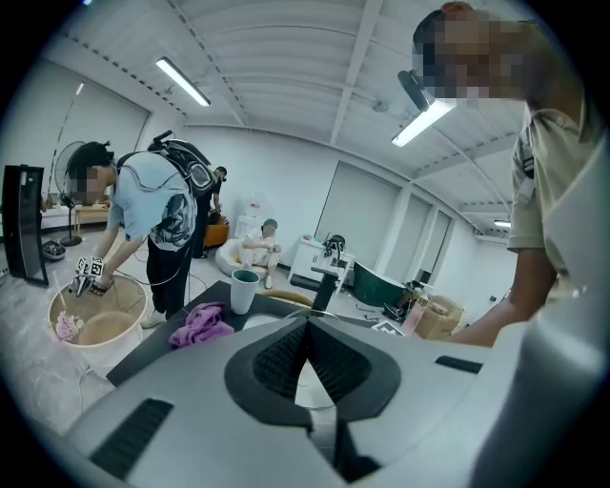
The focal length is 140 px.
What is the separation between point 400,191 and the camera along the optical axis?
2755mm

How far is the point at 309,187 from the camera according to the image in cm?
278.6

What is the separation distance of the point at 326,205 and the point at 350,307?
2.02 m

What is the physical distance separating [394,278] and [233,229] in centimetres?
386.0

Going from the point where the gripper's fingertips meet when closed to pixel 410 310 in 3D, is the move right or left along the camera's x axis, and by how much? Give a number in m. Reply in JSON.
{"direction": "right", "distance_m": 1.812}

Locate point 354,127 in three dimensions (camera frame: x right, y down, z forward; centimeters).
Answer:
(84.1, -198.0, 194.5)

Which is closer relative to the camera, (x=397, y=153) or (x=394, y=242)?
(x=397, y=153)

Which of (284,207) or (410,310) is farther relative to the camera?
(284,207)

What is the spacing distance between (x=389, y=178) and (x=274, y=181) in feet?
8.06

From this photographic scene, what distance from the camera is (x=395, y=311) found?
84.16 inches

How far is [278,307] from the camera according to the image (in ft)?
1.72

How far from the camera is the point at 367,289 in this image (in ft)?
7.96

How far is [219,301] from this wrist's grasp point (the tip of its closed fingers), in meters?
0.44

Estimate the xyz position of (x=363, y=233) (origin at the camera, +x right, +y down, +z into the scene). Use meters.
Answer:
(1.287, -0.254, 2.964)

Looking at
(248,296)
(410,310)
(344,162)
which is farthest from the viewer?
(344,162)

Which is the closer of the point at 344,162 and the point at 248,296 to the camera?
the point at 248,296

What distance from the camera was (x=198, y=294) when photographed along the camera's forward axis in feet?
4.47

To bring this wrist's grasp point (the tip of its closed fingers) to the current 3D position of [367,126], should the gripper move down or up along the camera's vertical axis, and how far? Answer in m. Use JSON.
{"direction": "up", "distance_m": 1.958}

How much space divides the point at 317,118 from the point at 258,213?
2.05 meters

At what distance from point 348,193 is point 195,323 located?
3.12 meters

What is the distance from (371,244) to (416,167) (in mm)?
1891

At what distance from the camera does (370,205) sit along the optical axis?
2.87 meters

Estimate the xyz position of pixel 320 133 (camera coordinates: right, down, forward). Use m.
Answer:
(0.324, -2.157, 2.374)

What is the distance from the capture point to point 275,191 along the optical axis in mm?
2794

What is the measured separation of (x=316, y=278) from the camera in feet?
8.45

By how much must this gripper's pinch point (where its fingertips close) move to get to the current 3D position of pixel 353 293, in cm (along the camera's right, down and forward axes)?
(100.0, 94.1, 267.1)

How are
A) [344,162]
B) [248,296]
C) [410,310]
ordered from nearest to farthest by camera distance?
1. [248,296]
2. [410,310]
3. [344,162]
